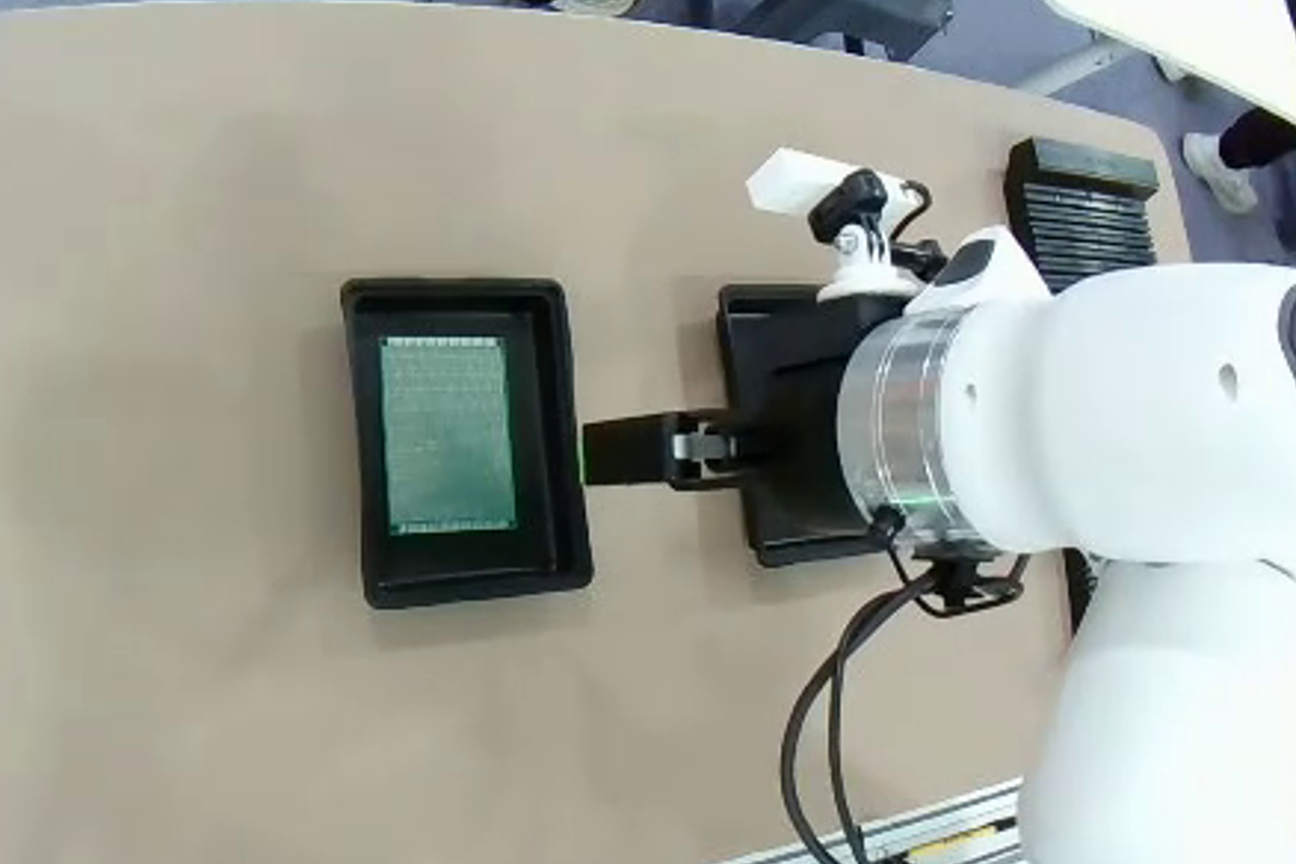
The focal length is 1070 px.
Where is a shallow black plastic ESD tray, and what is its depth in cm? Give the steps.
Pixel: (542, 551)
Edge pixels: (455, 281), (479, 599)
Apparent size = √((479 - 455)² + (599 - 281)²) = 319 px
Physical size ≈ 19.1 cm
Distance from the camera = focal length · physical size / apparent size = 1070 · 19.1 / 319 = 64.1 cm
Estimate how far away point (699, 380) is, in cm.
70.6
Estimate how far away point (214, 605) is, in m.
0.58
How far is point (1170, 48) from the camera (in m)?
0.96
